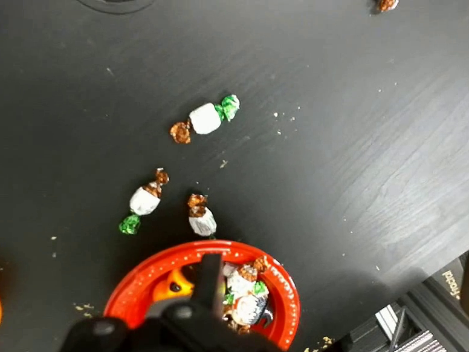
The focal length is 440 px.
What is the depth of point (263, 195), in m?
0.41
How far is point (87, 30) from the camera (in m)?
0.32
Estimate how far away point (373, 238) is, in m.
0.47
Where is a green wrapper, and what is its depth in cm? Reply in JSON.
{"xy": [130, 224], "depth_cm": 38.7}
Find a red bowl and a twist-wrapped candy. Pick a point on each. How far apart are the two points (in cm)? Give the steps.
Red bowl: pixel (127, 307), depth: about 37.0 cm
Twist-wrapped candy: pixel (146, 198), depth: about 37.3 cm
Difference across the image: about 9.2 cm
Depth difference = 37.3 - 37.0 = 0.3 cm
Distance = sqrt(difference across the image^2 + depth difference^2) = sqrt(9.2^2 + 0.3^2) = 9.2 cm
